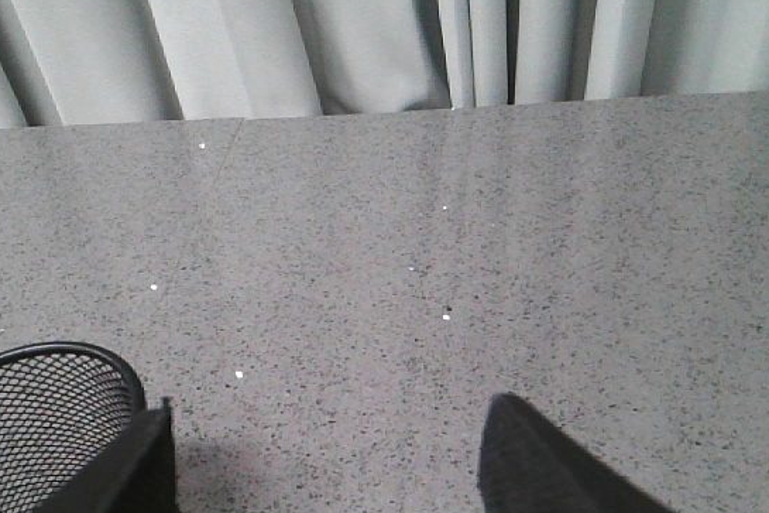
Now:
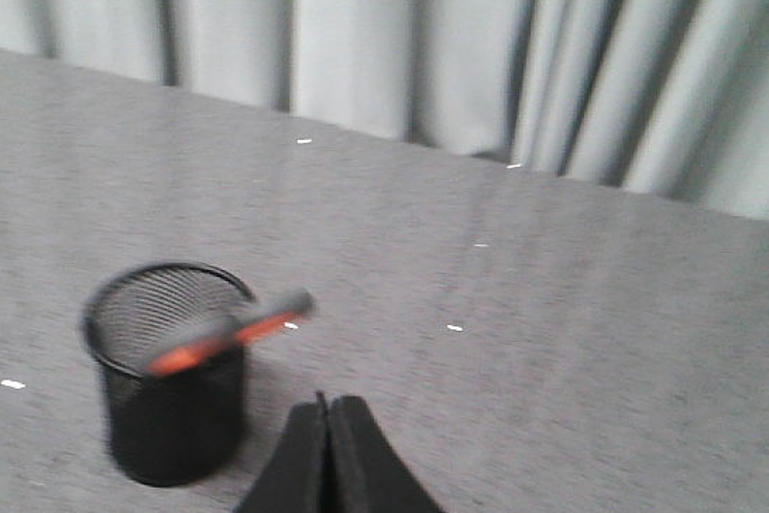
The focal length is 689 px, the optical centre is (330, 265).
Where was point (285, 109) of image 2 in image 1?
[174, 118]
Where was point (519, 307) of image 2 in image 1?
[516, 268]
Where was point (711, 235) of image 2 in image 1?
[704, 122]
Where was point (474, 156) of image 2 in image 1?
[406, 109]
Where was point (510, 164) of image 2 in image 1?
[449, 108]
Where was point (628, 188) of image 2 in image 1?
[592, 98]
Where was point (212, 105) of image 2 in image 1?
[85, 133]
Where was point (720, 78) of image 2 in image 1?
out of view
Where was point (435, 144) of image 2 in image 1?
[357, 110]
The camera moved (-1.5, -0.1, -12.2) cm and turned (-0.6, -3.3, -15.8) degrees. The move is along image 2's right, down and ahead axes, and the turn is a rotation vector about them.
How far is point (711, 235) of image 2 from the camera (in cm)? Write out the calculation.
Same point in image 1: (704, 122)
Lens distortion: small
Corrected for the turn = (704, 122) rotated by (0.6, 3.3, 15.8) degrees = (784, 226)
Parallax in x = 784 - 711 = 73 px
Pixels from centre = 784 - 330 = 454 px
Depth = (focal length * move right - pixels from centre * move ahead) / parallax = (689 * (-1.5) - 454 * (-12.2)) / 73 = (-1033.5 - (-5538.8)) / 73 = 4505.3 / 73 = 61.7 cm
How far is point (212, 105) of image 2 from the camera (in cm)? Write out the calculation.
Same point in image 1: (85, 133)
Lens distortion: small
Corrected for the turn = (85, 133) rotated by (0.6, 3.3, 15.8) degrees = (173, 72)
Parallax in x = 173 - 212 = -39 px
Pixels from centre = 173 - 330 = -157 px
Depth = (focal length * move right - pixels from centre * move ahead) / parallax = (689 * (-1.5) - (-157) * (-12.2)) / (-39) = (-1033.5 - 1915.4) / (-39) = -2948.9 / (-39) = 75.6 cm
